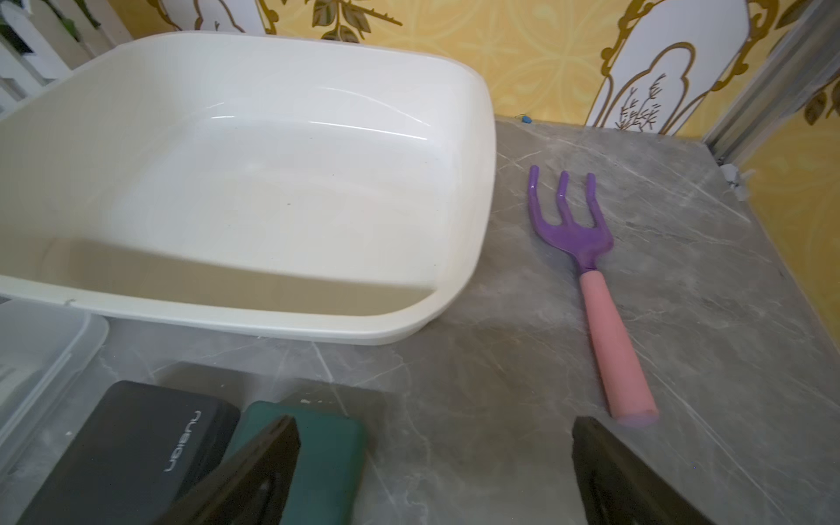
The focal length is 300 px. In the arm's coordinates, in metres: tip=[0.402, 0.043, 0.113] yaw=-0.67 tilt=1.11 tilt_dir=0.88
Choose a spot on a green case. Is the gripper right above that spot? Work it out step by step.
Green case: at (333, 453)
Spot straight below the gripper: (421, 465)
Gap right in the image ≈ -0.049 m
Gap up in the image ≈ 0.002 m
Image right, in the arm's axes = (cos(yaw), sin(yaw)) = (cos(-0.67), sin(-0.67)) = (0.784, -0.621)
Image up, in the arm's axes = (-sin(yaw), cos(yaw)) = (0.621, 0.784)
Move = gap right × image right + gap up × image up = -0.049 × (0.784, -0.621) + 0.002 × (0.621, 0.784) = (-0.037, 0.032) m
Goal = tip + move = (0.402, 0.043) + (-0.037, 0.032) = (0.365, 0.075) m
Length of the move = √((-0.037)² + 0.032²) = 0.049 m
Lined up (within 0.02 m)? 0.049 ≥ 0.02, so no
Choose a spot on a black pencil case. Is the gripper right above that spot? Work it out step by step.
Black pencil case: at (132, 449)
Spot straight below the gripper: (421, 465)
Gap right in the image ≈ -0.158 m
Gap up in the image ≈ 0.003 m
Image right, in the arm's axes = (cos(yaw), sin(yaw)) = (cos(-0.67), sin(-0.67)) = (0.784, -0.621)
Image up, in the arm's axes = (-sin(yaw), cos(yaw)) = (0.621, 0.784)
Move = gap right × image right + gap up × image up = -0.158 × (0.784, -0.621) + 0.003 × (0.621, 0.784) = (-0.122, 0.100) m
Goal = tip + move = (0.402, 0.043) + (-0.122, 0.100) = (0.280, 0.143) m
Length of the move = √((-0.122)² + 0.100²) = 0.158 m
Lined up (within 0.02 m)? 0.158 ≥ 0.02, so no
